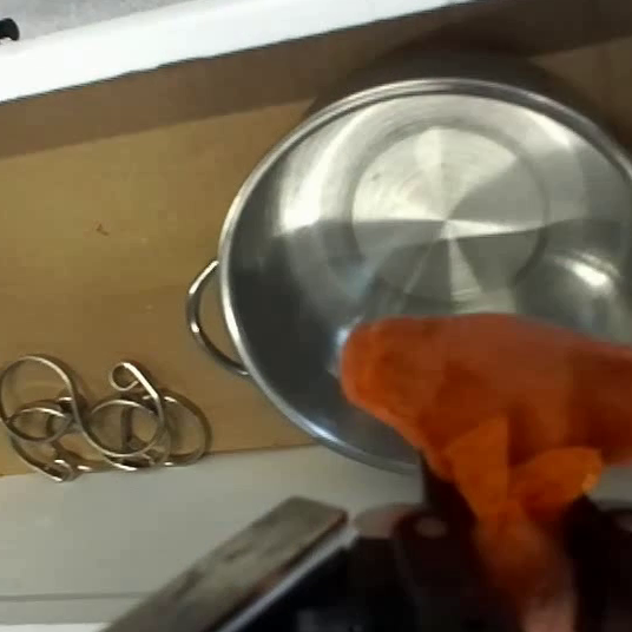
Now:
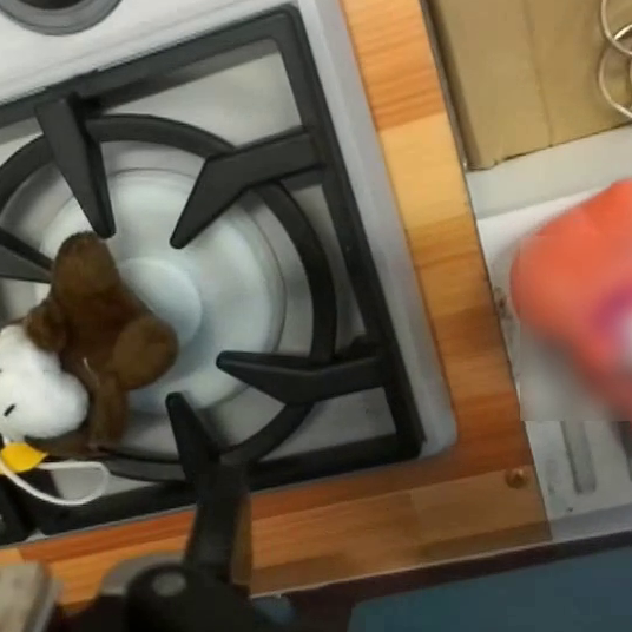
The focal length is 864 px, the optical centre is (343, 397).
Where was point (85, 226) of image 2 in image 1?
out of view
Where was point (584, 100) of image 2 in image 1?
[9, 450]
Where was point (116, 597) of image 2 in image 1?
on the gripper
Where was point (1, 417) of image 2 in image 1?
out of view
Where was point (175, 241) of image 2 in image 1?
out of view
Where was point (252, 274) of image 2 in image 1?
out of view
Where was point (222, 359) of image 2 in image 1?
out of view
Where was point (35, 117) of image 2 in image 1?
out of view
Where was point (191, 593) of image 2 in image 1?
on the gripper
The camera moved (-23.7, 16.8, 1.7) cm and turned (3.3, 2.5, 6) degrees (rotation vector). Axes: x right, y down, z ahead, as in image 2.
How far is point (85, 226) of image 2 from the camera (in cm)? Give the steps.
Match in image 1: out of view, so can't triangulate
Depth by eye: about 25.0 cm
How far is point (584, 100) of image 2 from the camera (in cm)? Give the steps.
Match in image 1: (9, 450)
Lens distortion: small
Without the rotation = (9, 450) rotated by (-3.3, -2.5, -6) degrees = (-27, 539)
Disparity in x = -27 - 584 = -611 px
Pixels from centre = -27 - 343 = -370 px
Depth = (focal length * move right - pixels from centre * move ahead) / disparity = (864 * (-23.7) - (-370) * 1.7) / (-611) = (-20476.8 - (-629)) / (-611) = -19847.8 / (-611) = 32.5 cm
